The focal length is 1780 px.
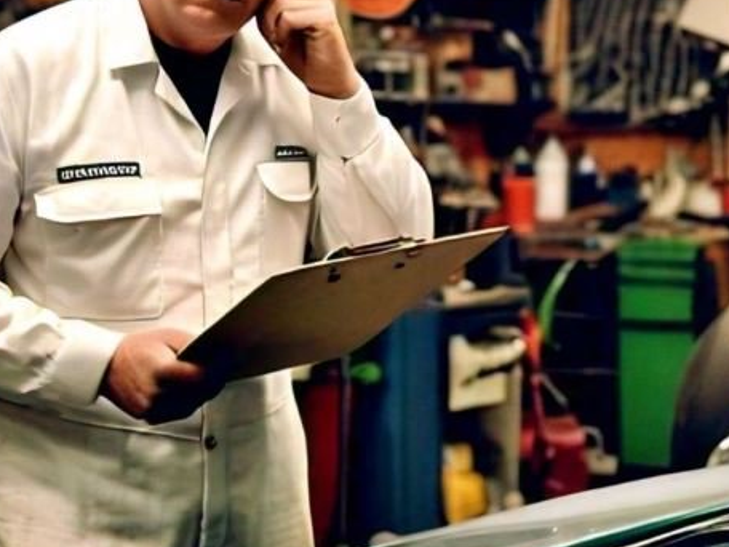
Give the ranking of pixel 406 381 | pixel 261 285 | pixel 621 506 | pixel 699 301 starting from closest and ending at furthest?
pixel 261 285
pixel 621 506
pixel 406 381
pixel 699 301

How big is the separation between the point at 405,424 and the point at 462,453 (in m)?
0.36

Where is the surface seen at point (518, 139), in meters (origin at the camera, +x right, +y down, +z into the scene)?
(0.59, -0.51, 6.85)

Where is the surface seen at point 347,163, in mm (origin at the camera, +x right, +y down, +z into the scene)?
(-20, -131, 2125)

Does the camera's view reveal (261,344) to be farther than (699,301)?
No

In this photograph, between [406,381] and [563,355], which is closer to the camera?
[406,381]

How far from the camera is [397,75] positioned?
528 centimetres

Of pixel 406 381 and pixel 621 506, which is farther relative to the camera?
pixel 406 381

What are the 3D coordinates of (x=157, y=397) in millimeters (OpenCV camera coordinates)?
(-215, 129, 1843)

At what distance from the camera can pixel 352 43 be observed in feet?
17.9

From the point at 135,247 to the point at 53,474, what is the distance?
0.27 metres

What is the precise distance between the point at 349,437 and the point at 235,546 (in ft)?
9.07

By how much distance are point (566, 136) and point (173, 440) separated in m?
5.15

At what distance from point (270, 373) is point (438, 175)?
340 centimetres

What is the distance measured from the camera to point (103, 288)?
2012 millimetres

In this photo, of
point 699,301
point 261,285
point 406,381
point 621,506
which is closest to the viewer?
point 261,285

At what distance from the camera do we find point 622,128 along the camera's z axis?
22.4ft

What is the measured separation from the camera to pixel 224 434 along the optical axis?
6.76ft

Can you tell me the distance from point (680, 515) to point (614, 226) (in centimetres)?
483

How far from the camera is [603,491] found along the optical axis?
2.07m

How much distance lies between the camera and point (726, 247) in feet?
21.3

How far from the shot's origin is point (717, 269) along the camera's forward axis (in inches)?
249

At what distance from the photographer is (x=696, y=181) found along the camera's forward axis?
661 centimetres
